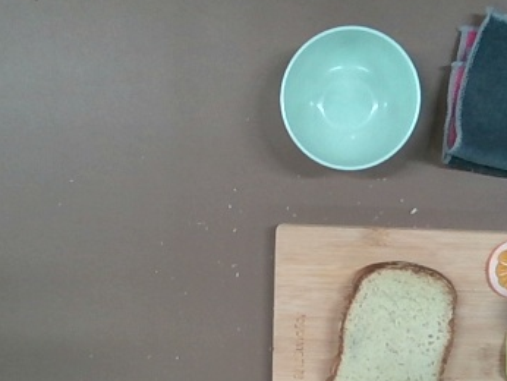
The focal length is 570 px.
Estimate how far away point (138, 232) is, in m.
0.565
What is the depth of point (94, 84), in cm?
54.1
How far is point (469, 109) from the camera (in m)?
0.505
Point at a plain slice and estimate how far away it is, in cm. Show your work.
Position in the image: (397, 327)
Edges: (342, 324), (451, 344)
Size in the image = √((451 − 342)² + (344 − 324)²) = 111 px
Real size ≈ 10.7 cm
Distance = focal length × real size ÷ size in the image = 570 × 10.7 ÷ 111 = 54.9 cm
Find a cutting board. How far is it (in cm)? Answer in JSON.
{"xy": [320, 260], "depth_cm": 55.2}
